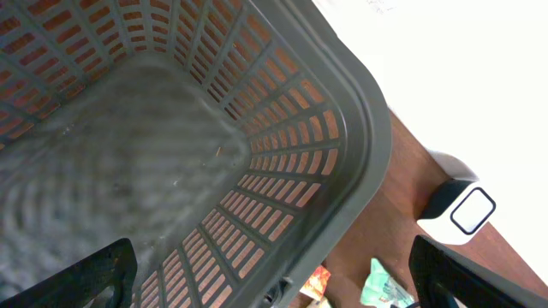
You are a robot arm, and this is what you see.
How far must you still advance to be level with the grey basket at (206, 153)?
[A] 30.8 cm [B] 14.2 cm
[A] 30.8 cm
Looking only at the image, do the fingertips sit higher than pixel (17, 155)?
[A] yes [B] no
[B] no
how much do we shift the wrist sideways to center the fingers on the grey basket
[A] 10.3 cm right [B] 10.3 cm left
[B] 10.3 cm left
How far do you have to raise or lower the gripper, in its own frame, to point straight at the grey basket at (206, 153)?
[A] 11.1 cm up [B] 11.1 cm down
[B] 11.1 cm down
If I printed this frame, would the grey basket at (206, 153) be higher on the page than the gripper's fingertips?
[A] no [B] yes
[B] yes
